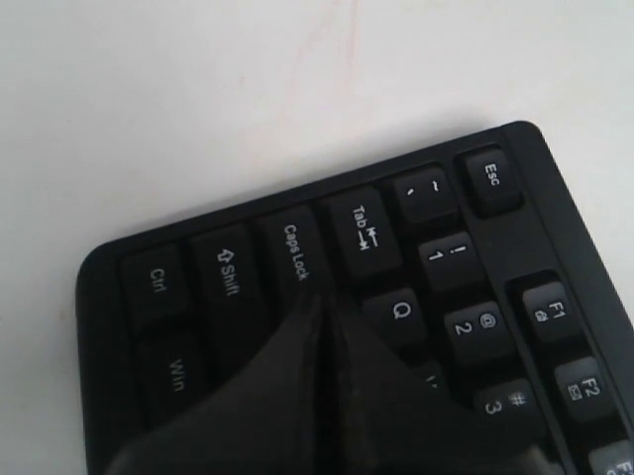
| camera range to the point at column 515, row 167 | 13.6 centimetres |
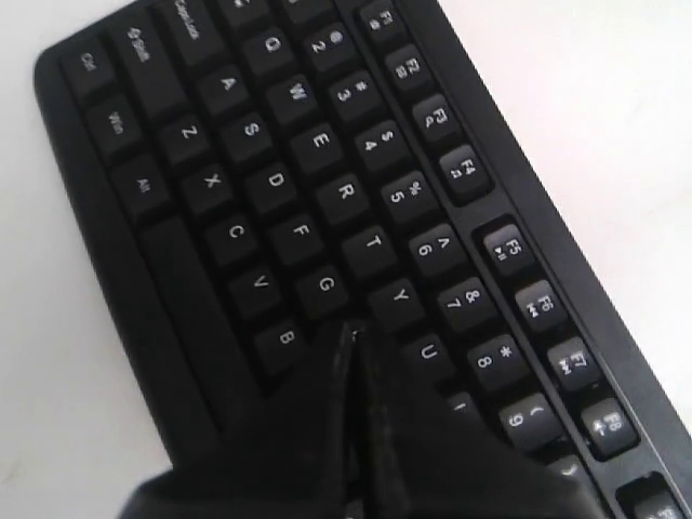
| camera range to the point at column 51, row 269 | 19.6 centimetres |
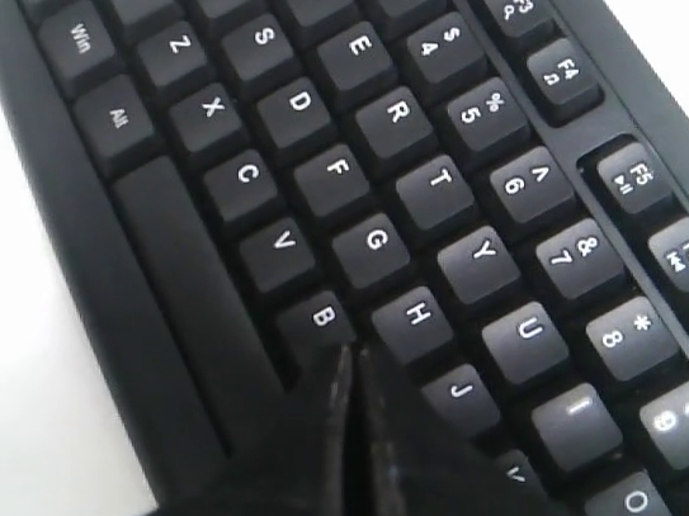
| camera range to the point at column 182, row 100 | 15.2 centimetres |
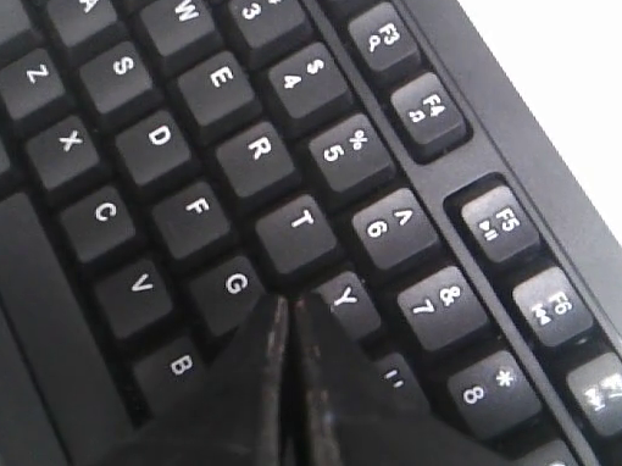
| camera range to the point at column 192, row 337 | 13.0 centimetres |
